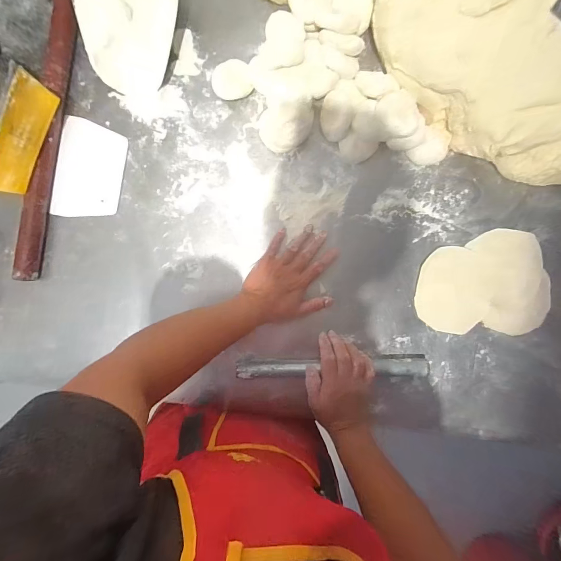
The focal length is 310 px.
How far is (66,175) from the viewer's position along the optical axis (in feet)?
1.630

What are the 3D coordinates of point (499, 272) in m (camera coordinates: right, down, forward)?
(0.332, -0.013, 0.471)

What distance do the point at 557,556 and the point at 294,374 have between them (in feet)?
4.419

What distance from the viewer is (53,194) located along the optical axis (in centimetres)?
49.6

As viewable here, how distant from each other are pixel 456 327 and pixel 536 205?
226 millimetres

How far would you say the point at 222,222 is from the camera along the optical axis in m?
0.494

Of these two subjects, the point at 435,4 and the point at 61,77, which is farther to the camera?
the point at 61,77

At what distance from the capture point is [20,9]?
49.3 cm

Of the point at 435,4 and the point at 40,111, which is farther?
the point at 40,111

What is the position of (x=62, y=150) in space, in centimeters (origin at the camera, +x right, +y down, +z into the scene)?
(-33.9, -20.2, 49.3)

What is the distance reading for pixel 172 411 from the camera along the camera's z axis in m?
0.579

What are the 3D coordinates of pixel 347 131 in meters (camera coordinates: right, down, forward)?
(0.099, -0.221, 0.460)

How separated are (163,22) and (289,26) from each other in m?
0.180

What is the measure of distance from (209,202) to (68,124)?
247mm

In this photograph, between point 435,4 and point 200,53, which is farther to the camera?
point 200,53

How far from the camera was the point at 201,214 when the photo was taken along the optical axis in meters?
0.493

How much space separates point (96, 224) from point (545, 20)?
0.651 m

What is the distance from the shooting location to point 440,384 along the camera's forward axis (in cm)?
50.0

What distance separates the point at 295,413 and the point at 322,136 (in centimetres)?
45.7

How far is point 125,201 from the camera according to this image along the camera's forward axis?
19.62 inches

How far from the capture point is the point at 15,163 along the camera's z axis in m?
0.460
